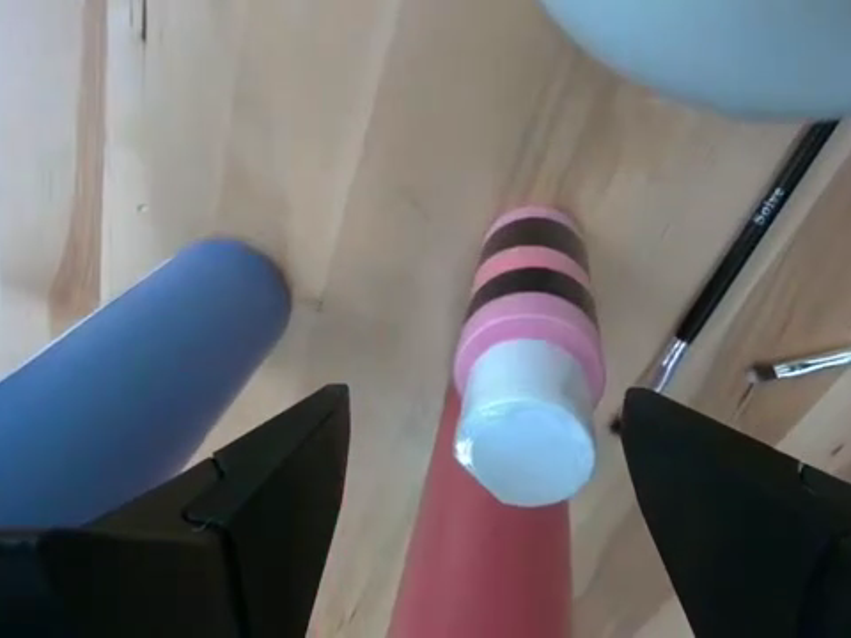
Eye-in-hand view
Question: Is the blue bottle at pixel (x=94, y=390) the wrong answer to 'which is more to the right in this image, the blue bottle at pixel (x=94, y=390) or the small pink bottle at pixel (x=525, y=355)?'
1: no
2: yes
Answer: 2

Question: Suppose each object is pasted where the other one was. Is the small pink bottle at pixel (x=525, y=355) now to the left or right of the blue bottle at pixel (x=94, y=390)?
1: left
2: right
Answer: 1

